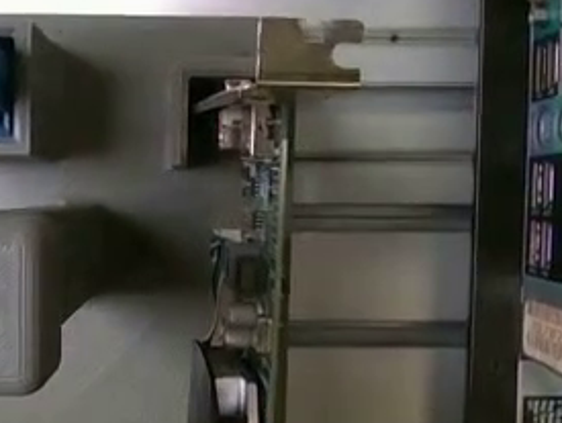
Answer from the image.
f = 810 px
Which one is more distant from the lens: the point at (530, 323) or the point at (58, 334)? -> the point at (530, 323)
